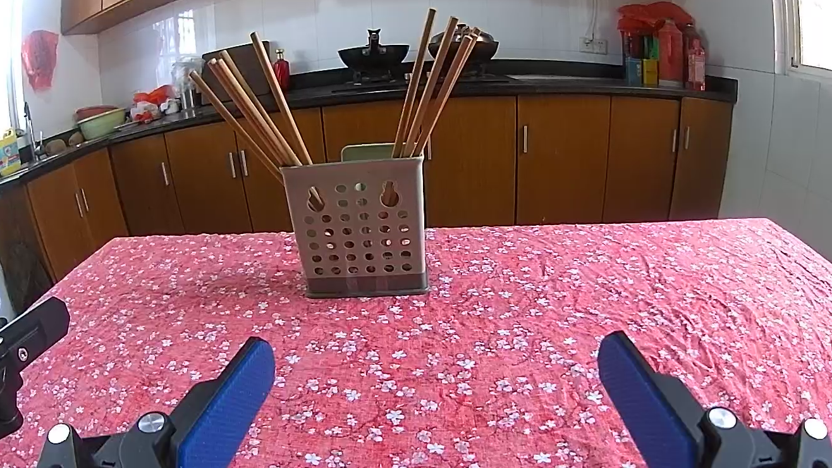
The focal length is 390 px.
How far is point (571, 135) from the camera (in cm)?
149.6
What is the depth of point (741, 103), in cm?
139.8
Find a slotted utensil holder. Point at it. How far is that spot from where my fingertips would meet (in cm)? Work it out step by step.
Where the fingertips would meet: pixel (441, 333), depth ≈ 12.9 cm
Slotted utensil holder: pixel (359, 246), depth ≈ 37.1 cm
Forward = object depth - fingertip depth = 37.1 - 12.9 = 24.2 cm
Right of the fingertips ≈ -7.6 cm
Down from the fingertips ≈ -1.6 cm
Total distance = √(forward² + right² + down²) = √(24.2² + (-7.6)² + (-1.6)²) = 25.4 cm
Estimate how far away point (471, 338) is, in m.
0.33
